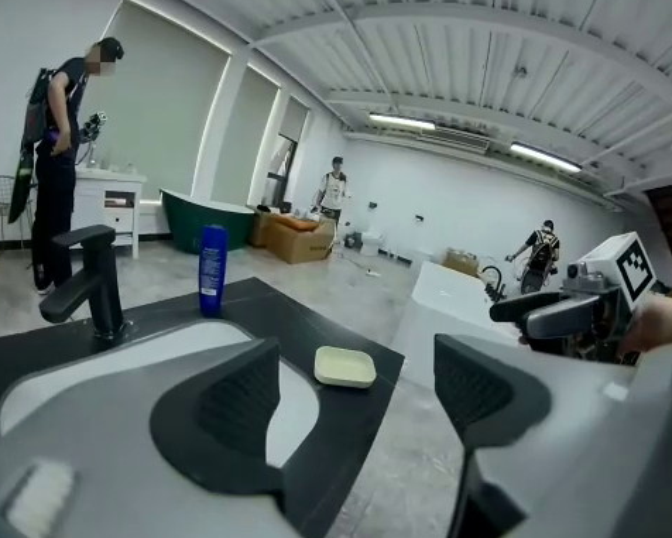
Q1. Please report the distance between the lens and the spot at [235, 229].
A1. 8.6 feet from the camera.

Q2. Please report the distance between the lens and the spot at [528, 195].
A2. 10.5 feet from the camera.

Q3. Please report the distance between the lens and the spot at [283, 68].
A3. 7.6 feet from the camera.

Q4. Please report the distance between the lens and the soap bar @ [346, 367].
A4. 1.2 feet from the camera.

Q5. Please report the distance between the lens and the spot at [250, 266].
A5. 8.2 feet from the camera.

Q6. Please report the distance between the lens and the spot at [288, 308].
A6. 1.8 feet from the camera.

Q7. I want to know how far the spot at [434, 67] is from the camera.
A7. It's 5.6 feet away.

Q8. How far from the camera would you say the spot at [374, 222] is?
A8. 15.9 feet from the camera.

